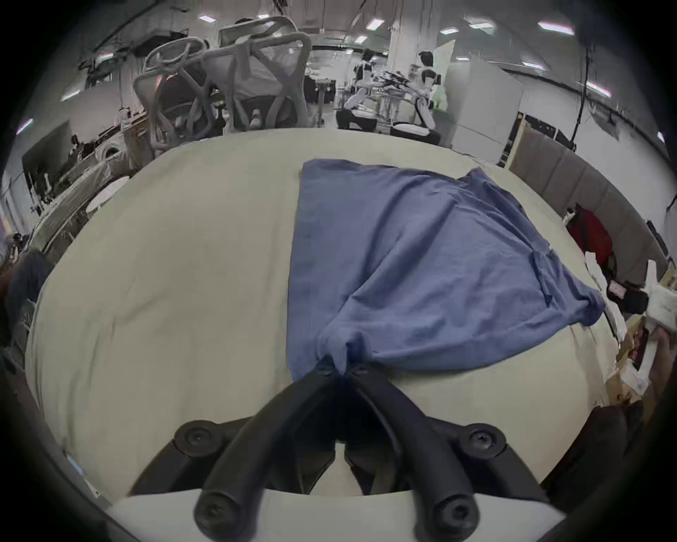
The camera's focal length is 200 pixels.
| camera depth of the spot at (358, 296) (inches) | 7.5 |
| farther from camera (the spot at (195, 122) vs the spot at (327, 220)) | spot at (195, 122) |
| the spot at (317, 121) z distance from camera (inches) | 42.2 |
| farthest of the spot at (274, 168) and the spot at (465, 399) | spot at (274, 168) |
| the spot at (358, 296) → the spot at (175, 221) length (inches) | 13.4 |
